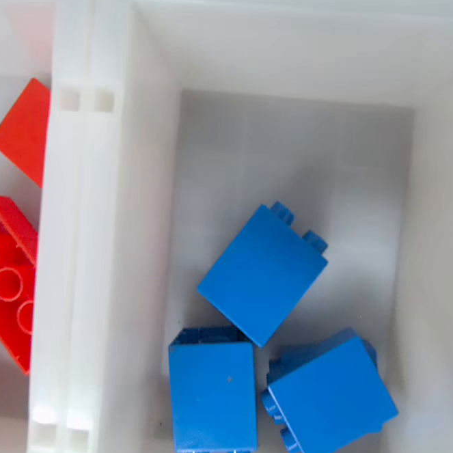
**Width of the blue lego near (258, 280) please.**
Approximately 1.2 inches.

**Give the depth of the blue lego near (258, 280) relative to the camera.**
About 6.6 inches from the camera.

